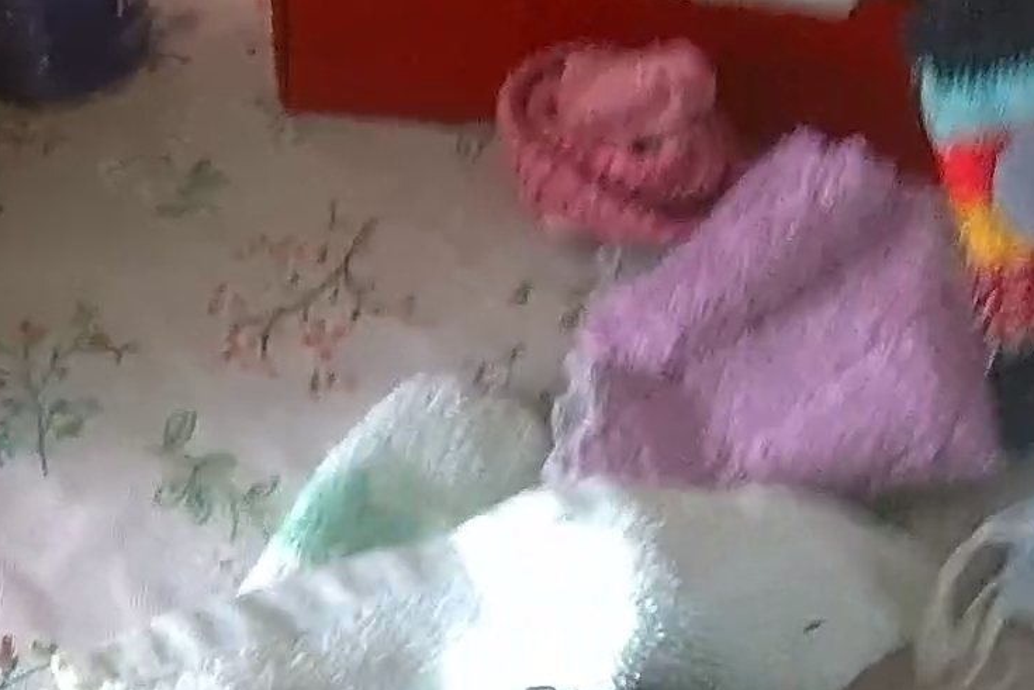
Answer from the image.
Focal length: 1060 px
Point to a white towel, then give the depth in inches. Answer 'n/a' if you can't see it. -> (545, 637), 6.5 inches
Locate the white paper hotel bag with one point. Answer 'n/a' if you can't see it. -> n/a
Point to the purple cloth, then give the depth in inches. Answer 'n/a' if you can't see it. -> (770, 327), 9.4 inches
gripper aperture needed for the rolled pink cloth? Answer 'n/a' if you can't see it. -> I'd put it at 2.1 inches.
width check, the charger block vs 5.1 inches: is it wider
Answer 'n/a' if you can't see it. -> n/a
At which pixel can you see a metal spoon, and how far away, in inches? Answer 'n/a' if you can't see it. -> n/a
